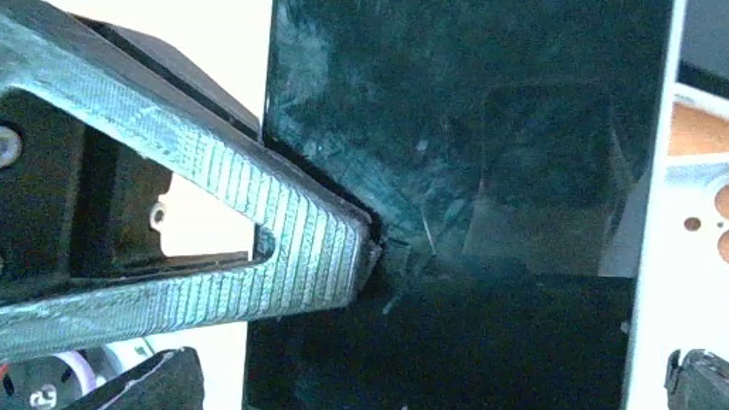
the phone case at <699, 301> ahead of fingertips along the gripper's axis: 92 mm
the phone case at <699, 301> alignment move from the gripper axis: Right 97 mm; down 54 mm
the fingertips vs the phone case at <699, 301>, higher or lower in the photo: Lower
